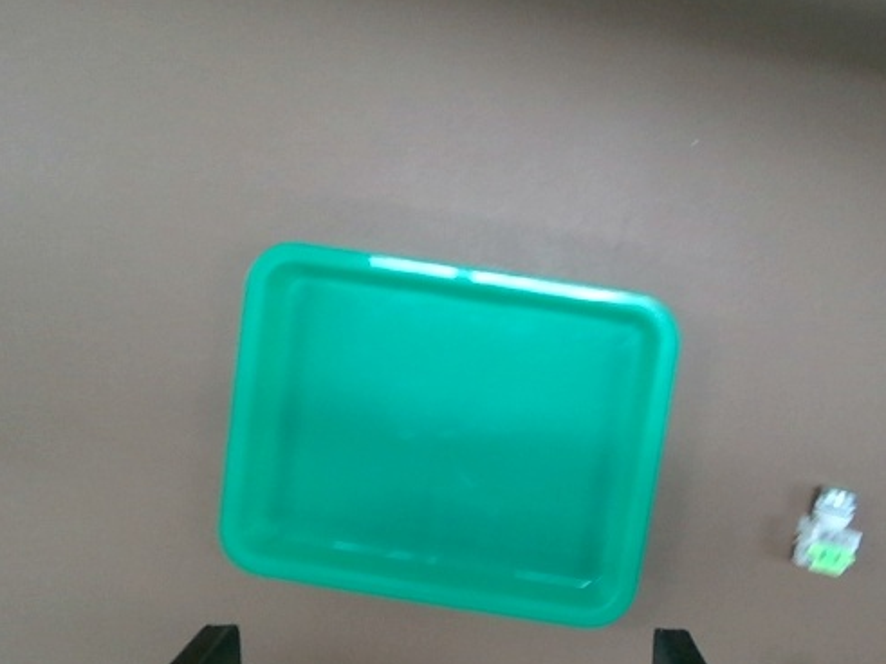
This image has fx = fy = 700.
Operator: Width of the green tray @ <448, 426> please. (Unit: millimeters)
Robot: 330 millimeters
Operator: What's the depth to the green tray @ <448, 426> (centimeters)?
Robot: 57.2 centimeters
